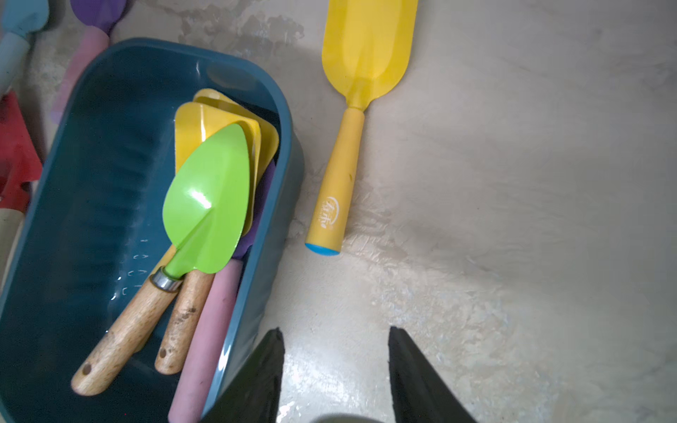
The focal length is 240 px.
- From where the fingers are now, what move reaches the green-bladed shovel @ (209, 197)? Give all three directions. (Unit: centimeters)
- Left: 9.1 cm; up: 1.8 cm; forward: 9.4 cm
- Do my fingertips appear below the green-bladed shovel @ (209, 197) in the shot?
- Yes
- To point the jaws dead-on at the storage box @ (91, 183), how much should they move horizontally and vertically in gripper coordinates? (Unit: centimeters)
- Left: 18.9 cm; up: 2.2 cm
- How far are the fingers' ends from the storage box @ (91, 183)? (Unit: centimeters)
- 21.9 cm
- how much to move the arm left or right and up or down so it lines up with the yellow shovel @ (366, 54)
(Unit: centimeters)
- Right: 2.5 cm; up: 10.6 cm
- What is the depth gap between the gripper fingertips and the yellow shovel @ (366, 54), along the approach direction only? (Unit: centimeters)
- 16.4 cm
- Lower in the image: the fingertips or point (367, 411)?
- Point (367, 411)
